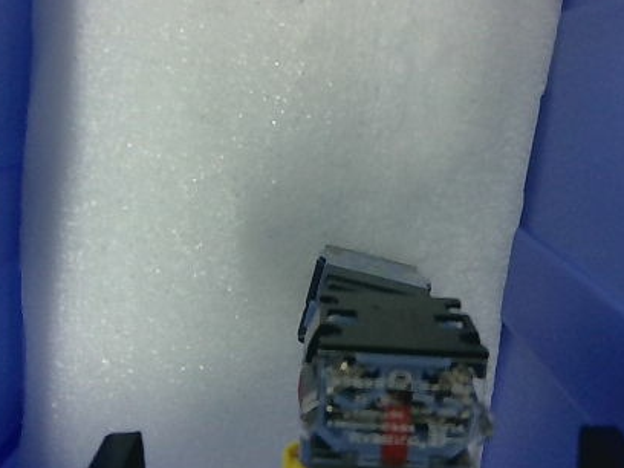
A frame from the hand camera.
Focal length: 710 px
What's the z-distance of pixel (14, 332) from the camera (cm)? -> 24.8cm
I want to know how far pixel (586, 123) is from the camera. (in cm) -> 19.7cm
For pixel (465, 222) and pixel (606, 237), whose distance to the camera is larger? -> Pixel (465, 222)
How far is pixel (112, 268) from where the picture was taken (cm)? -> 24.1cm
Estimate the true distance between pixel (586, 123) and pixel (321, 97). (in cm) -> 8.1cm
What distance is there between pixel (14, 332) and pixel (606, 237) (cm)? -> 19.4cm
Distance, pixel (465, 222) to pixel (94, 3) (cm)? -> 14.2cm
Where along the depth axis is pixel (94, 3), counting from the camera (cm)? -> 22.5cm
